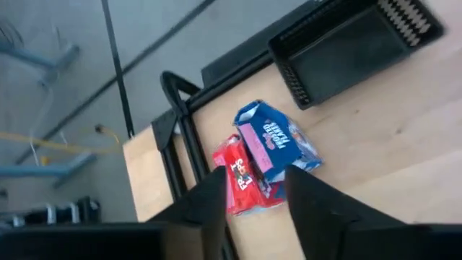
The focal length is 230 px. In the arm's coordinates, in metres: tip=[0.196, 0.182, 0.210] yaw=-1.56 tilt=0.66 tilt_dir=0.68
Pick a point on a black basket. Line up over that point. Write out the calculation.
Black basket: pixel (358, 35)
Where the gripper would land: (315, 169)
Gap right in the image ≈ 0.065 m
Gap up in the image ≈ 0.172 m
Image right, in the arm's axes = (cos(yaw), sin(yaw)) = (cos(-1.56), sin(-1.56)) = (0.011, -1.000)
Image up, in the arm's axes = (-sin(yaw), cos(yaw)) = (1.000, 0.011)
Move = gap right × image right + gap up × image up = 0.065 × (0.011, -1.000) + 0.172 × (1.000, 0.011) = (0.173, -0.063) m
Target = tip + move = (0.196, 0.182) + (0.173, -0.063) = (0.369, 0.119) m
Length of the move = √(0.173² + (-0.063)²) = 0.184 m
Lined up already (within 0.02 m)? 0.184 ≥ 0.02, so no
